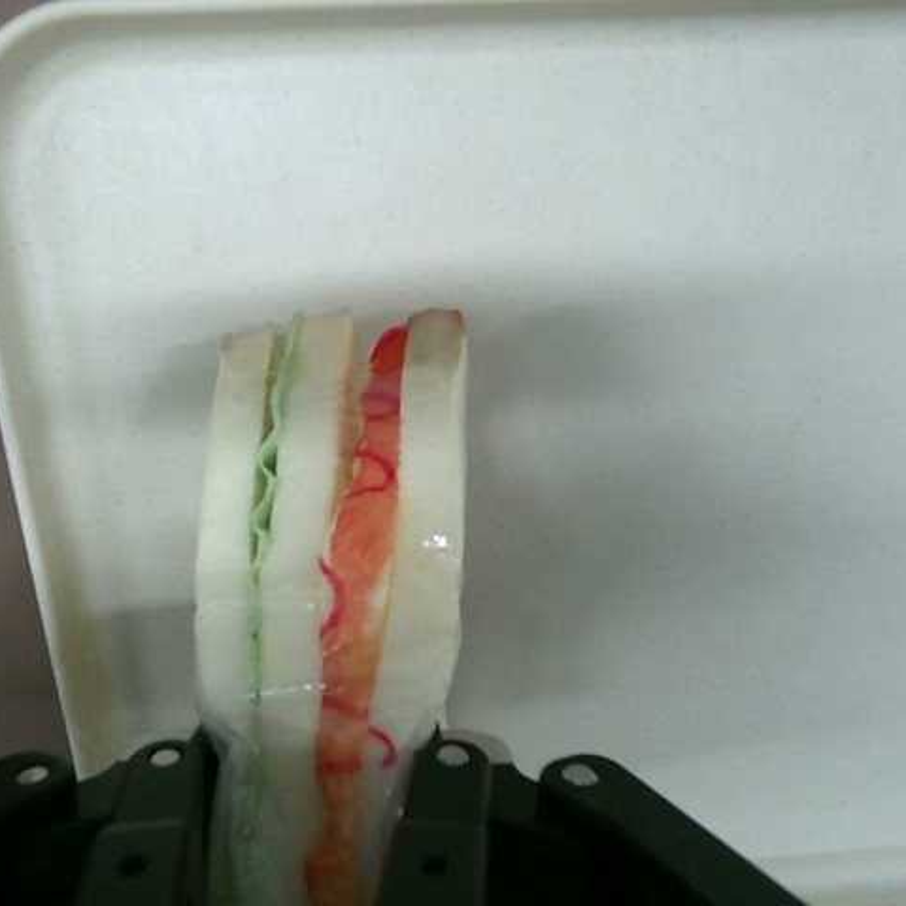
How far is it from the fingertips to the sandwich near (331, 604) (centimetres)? Distance is 5.2 centimetres.
